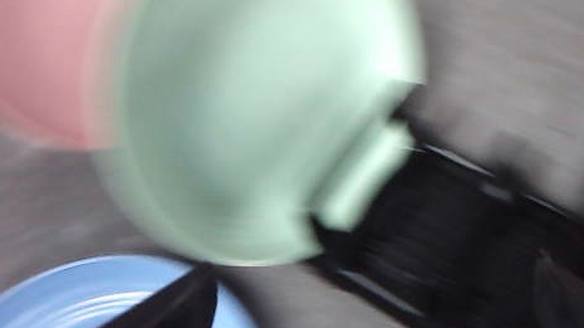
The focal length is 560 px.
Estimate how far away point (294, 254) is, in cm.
32.3
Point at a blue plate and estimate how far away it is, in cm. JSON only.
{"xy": [40, 316], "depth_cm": 34.5}
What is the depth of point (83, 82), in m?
0.363
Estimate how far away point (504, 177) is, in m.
0.344
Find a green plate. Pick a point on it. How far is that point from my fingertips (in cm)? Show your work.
Where the fingertips would meet: at (380, 280), depth ≈ 12.3 cm
Green plate: at (271, 54), depth ≈ 33.7 cm
Forward = object depth - fingertip depth = 33.7 - 12.3 = 21.4 cm
Right of the fingertips ≈ -6.3 cm
Down from the fingertips ≈ -8.3 cm
Total distance = √(forward² + right² + down²) = √(21.4² + (-6.3)² + (-8.3)²) = 23.8 cm
